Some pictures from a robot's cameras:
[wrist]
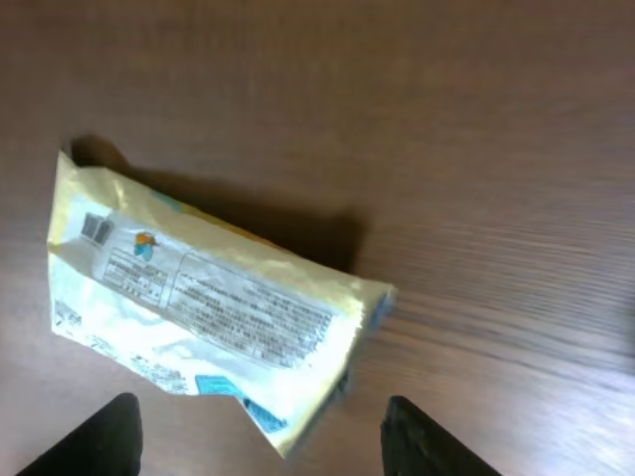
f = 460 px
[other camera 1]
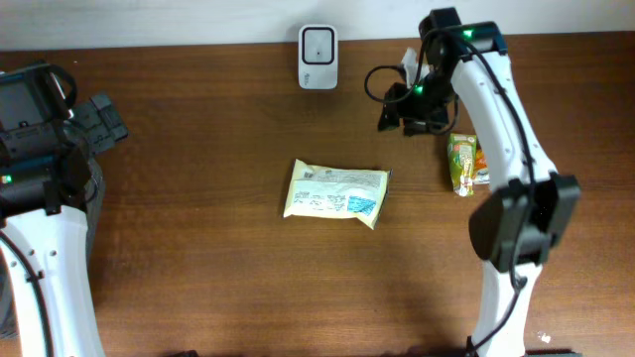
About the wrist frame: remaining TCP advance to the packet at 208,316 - 128 millimetres
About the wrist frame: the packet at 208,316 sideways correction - left: 27 millimetres
